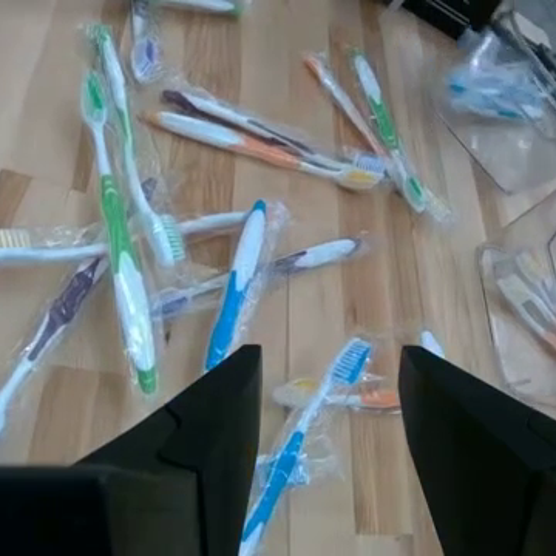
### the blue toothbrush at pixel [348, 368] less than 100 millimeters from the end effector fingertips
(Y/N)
N

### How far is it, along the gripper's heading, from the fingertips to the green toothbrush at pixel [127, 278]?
Approximately 14 centimeters.

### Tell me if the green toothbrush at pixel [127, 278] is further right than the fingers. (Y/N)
N

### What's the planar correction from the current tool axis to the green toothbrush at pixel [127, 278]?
Left 9 centimeters; down 3 centimeters.

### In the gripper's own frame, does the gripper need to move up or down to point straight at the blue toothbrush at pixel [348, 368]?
Down.

